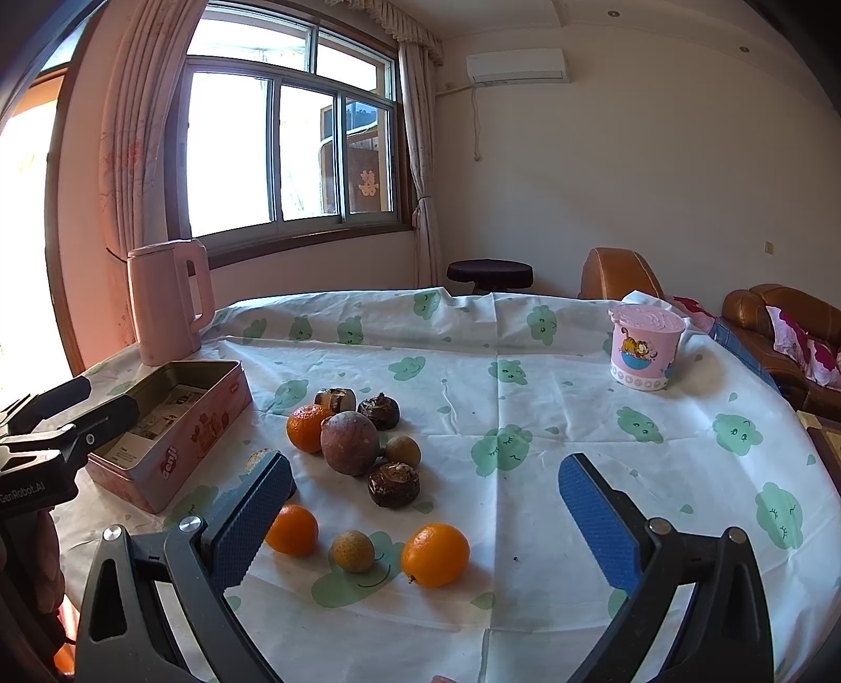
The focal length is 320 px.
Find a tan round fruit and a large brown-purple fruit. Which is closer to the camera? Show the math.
Tan round fruit: at (351, 551), depth ≈ 15.5 cm
Large brown-purple fruit: at (348, 435), depth ≈ 22.1 cm
Comparison: 15.5 < 22.1
Closer: tan round fruit
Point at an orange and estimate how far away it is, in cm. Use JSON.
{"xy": [436, 553], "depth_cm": 14.6}
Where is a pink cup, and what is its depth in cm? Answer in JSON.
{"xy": [646, 333], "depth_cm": 29.6}
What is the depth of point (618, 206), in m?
1.849
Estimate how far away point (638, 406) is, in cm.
29.6
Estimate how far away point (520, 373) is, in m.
0.378
